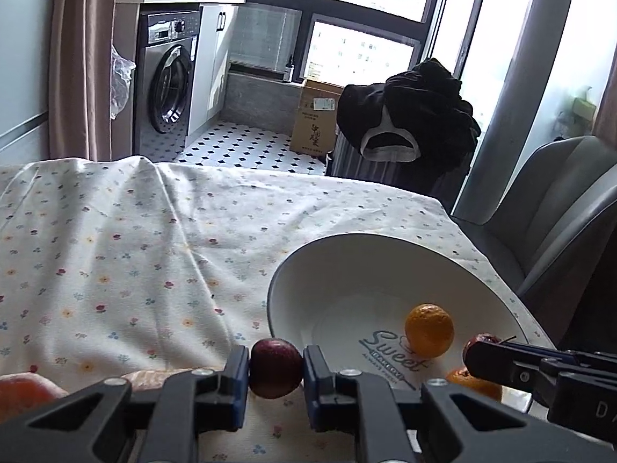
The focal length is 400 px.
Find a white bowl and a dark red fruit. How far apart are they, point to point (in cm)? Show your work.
White bowl: at (346, 292), depth: about 32.2 cm
Dark red fruit: at (274, 361), depth: about 14.3 cm
Difference across the image: about 5.8 cm
Depth difference = 32.2 - 14.3 = 17.9 cm
Total distance = sqrt(difference across the image^2 + depth difference^2) = sqrt(5.8^2 + 17.9^2) = 18.8 cm
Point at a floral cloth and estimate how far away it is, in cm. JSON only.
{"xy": [77, 273], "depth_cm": 28.9}
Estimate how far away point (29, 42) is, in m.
0.78
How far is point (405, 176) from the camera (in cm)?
117.9
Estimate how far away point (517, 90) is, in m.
0.99
